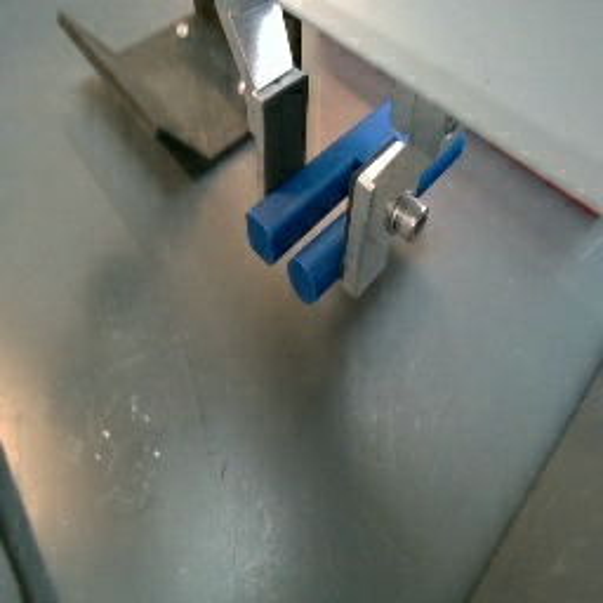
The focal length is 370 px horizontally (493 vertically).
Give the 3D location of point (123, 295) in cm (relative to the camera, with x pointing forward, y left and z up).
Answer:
(18.8, 8.8, 0.3)

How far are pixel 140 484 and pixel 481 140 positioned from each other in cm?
24.9

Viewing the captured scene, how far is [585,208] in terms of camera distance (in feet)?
0.709

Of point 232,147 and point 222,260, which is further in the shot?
point 232,147

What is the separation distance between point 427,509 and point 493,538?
0.084ft

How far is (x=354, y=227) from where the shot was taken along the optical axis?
4.56 inches

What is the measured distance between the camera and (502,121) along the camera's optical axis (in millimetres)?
60

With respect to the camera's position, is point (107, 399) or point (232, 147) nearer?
point (107, 399)

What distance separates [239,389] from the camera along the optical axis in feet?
0.548

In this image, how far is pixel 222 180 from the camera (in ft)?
0.735

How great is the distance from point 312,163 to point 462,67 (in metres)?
0.094

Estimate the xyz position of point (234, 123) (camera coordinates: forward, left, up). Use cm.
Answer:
(23.6, 3.9, 8.7)

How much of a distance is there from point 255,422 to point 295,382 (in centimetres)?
2.3

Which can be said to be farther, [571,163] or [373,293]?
[373,293]

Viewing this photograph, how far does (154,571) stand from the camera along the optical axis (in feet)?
0.448

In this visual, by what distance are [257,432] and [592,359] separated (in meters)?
0.160

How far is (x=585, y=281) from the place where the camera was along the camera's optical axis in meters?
0.194

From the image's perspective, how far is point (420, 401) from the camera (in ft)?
0.542

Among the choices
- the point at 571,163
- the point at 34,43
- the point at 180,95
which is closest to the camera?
the point at 571,163

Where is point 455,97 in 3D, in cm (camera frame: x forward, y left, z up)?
(6.4, -2.8, 2.7)

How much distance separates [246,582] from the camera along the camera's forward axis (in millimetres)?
135

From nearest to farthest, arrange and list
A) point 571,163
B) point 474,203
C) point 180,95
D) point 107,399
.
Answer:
1. point 571,163
2. point 107,399
3. point 474,203
4. point 180,95

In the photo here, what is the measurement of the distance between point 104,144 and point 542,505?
273mm
